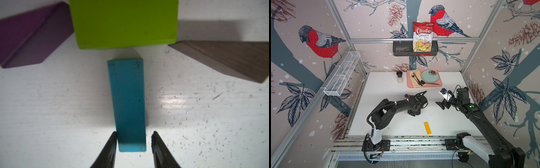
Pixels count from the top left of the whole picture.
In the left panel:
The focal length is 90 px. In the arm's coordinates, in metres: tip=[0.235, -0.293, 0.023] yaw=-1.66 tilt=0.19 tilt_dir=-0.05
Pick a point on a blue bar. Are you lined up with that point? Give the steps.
Blue bar: at (128, 94)
Spot straight below the gripper: (134, 135)
Gap right in the image ≈ -0.006 m
Gap up in the image ≈ 0.043 m
Image right, in the arm's axes = (cos(yaw), sin(yaw)) = (cos(-1.66), sin(-1.66)) = (-0.089, -0.996)
Image up, in the arm's axes = (-sin(yaw), cos(yaw)) = (0.996, -0.089)
Move = gap right * image right + gap up * image up = -0.006 * (-0.089, -0.996) + 0.043 * (0.996, -0.089) = (0.043, 0.002) m
Target = tip + move = (0.235, -0.293) + (0.043, 0.002) = (0.278, -0.291) m
Length of the move = sqrt(0.043^2 + 0.002^2) = 0.043 m
Lined up (within 0.02 m)? 0.043 >= 0.02, so no
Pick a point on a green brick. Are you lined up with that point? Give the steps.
Green brick: at (123, 22)
Spot straight below the gripper: (134, 135)
Gap right in the image ≈ -0.006 m
Gap up in the image ≈ 0.091 m
Image right, in the arm's axes = (cos(yaw), sin(yaw)) = (cos(-1.66), sin(-1.66)) = (-0.089, -0.996)
Image up, in the arm's axes = (-sin(yaw), cos(yaw)) = (0.996, -0.089)
Move = gap right * image right + gap up * image up = -0.006 * (-0.089, -0.996) + 0.091 * (0.996, -0.089) = (0.091, -0.002) m
Target = tip + move = (0.235, -0.293) + (0.091, -0.002) = (0.326, -0.295) m
Length of the move = sqrt(0.091^2 + (-0.002)^2) = 0.091 m
Lined up (within 0.02 m)? 0.091 >= 0.02, so no
